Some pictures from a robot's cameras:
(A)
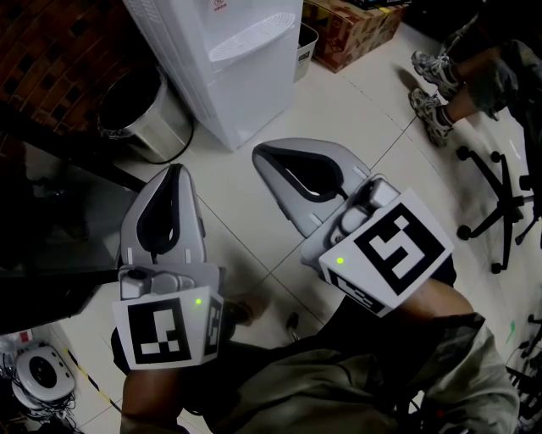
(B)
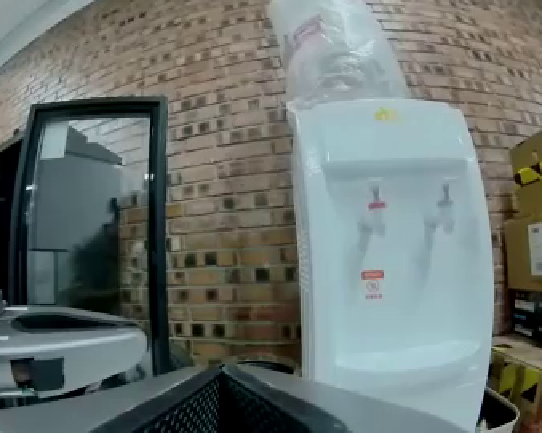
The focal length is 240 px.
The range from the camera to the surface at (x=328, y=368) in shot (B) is 11.9 inches.
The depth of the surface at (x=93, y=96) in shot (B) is 37.2 inches.
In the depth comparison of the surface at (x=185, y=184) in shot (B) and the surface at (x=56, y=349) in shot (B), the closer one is the surface at (x=56, y=349) in shot (B).
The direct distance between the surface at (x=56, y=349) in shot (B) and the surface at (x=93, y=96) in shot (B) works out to 52.3 inches.
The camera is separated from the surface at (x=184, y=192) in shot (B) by 31.9 inches.
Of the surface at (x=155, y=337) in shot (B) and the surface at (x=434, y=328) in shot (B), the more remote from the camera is the surface at (x=155, y=337) in shot (B).
